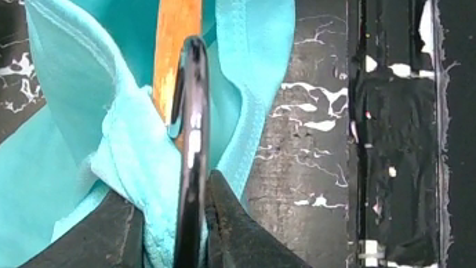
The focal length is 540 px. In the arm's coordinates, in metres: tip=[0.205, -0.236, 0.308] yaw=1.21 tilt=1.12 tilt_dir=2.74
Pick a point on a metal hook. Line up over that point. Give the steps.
Metal hook: at (189, 118)
Where the gripper would land: (177, 182)
Gap right in the picture: about 0.000 m
Gap up in the picture: about 0.011 m
Picture right, in the arm's axes = (cos(yaw), sin(yaw)) = (cos(1.21), sin(1.21)) = (0.353, 0.936)
Picture up, in the arm's axes = (-sin(yaw), cos(yaw)) = (-0.936, 0.353)
Move = gap right * picture right + gap up * picture up = 0.000 * (0.353, 0.936) + 0.011 * (-0.936, 0.353) = (-0.010, 0.004) m
New position = tip + move = (0.205, -0.236) + (-0.010, 0.004) = (0.195, -0.232) m
Distance to move = sqrt((-0.010)^2 + 0.004^2) = 0.011 m
Already lined up (within 0.02 m)? 0.011 < 0.02, so yes
